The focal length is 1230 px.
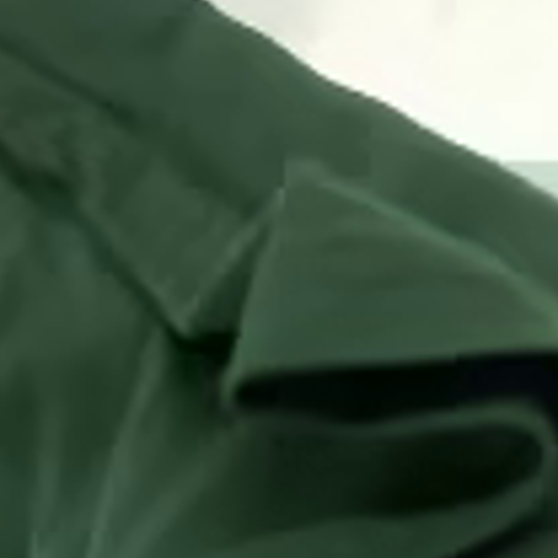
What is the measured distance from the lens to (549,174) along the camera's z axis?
0.375 metres

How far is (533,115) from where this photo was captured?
37.9 cm

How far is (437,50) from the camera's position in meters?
0.394

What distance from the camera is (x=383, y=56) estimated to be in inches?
15.77

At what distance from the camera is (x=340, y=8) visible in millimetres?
409
